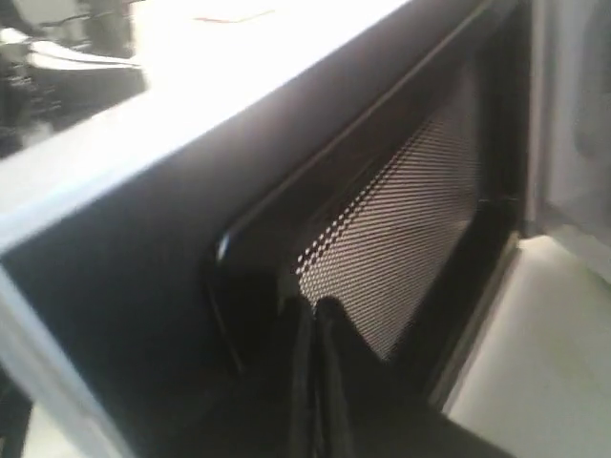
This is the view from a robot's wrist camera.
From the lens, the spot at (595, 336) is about 29cm away.
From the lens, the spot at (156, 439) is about 10cm away.
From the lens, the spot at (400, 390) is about 8cm away.
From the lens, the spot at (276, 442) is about 6cm away.
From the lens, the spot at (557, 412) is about 26cm away.
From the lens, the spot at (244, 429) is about 6cm away.
